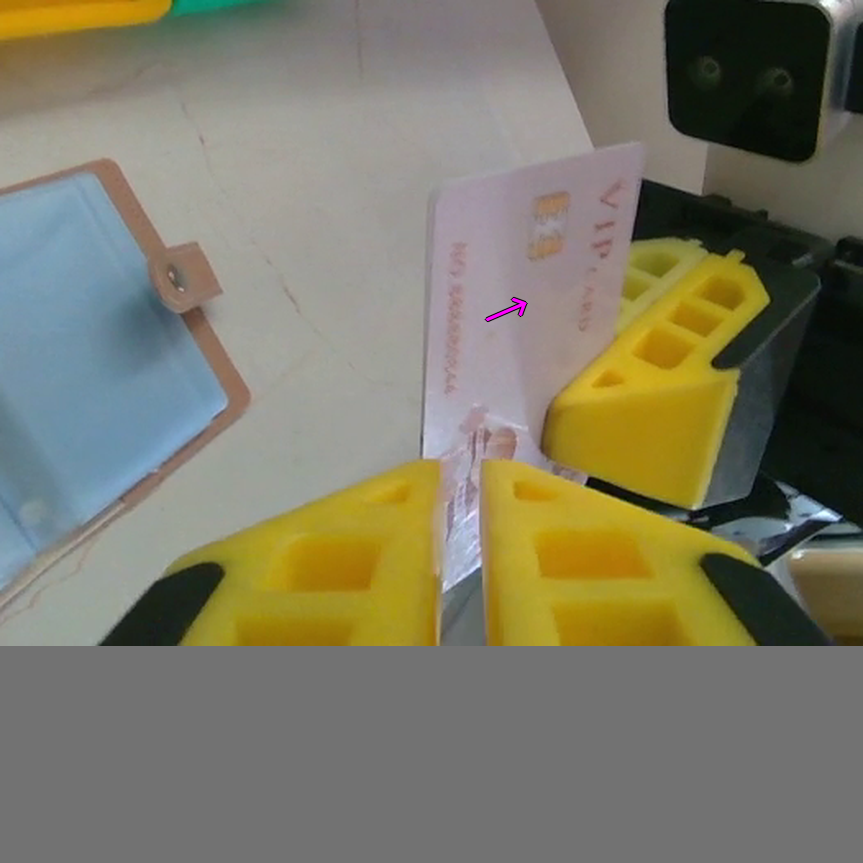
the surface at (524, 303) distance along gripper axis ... 29 mm
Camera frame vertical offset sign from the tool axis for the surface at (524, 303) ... up
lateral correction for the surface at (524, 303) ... right
